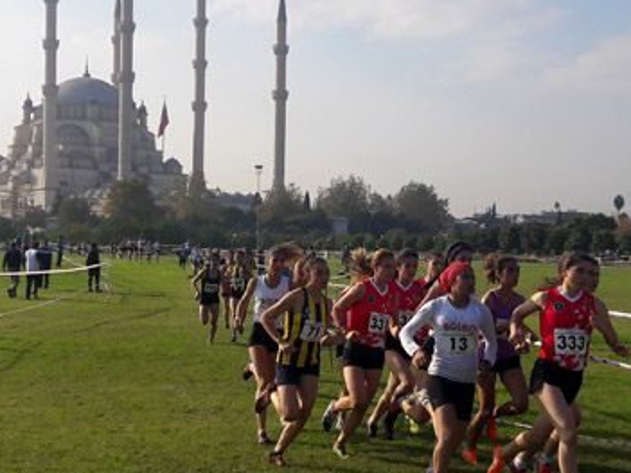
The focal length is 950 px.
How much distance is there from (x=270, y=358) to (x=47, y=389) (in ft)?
11.0

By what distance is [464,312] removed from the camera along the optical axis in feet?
23.1

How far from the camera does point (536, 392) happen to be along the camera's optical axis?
22.2 ft

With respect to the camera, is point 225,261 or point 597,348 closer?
point 597,348

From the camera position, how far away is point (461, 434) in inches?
269

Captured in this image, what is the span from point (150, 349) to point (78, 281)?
21.1 metres

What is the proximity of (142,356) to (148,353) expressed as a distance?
0.43m

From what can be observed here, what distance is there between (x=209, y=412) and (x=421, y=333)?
3.37 metres

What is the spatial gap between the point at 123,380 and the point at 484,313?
6225mm

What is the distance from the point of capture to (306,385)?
7.88m

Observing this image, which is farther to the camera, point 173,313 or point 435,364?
point 173,313

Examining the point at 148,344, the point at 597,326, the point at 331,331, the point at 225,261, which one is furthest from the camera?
the point at 225,261

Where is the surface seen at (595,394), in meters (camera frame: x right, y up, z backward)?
(3.27, -1.86, -11.63)

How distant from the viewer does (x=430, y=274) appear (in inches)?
449

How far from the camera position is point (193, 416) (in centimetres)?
971

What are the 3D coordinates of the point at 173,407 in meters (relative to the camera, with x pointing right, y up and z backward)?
(-1.53, -1.84, -10.16)

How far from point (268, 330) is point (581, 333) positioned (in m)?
2.53

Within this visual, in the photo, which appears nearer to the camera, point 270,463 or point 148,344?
point 270,463

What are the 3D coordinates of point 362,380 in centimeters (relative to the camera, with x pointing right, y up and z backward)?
(38, -119, -799)

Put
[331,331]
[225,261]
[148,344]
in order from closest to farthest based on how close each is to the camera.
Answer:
[331,331] → [148,344] → [225,261]

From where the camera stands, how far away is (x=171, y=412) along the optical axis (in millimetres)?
9854

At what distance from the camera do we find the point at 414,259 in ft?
29.1

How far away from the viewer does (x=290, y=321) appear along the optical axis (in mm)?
7912
